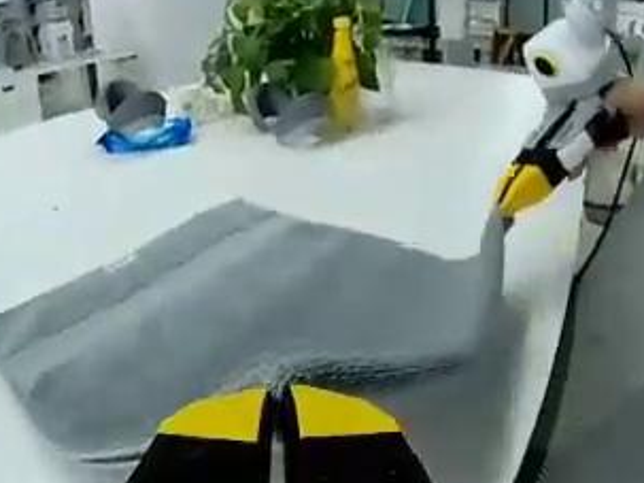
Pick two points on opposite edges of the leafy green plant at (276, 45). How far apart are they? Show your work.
Real size: about 36.8 cm
Edge pixels: (205, 57), (381, 28)
Size in the image = sqrt((381 - 205)^2 + (57 - 28)^2) = 178 px
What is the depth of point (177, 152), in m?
0.765
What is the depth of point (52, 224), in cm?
50.5
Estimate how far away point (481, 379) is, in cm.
27.0
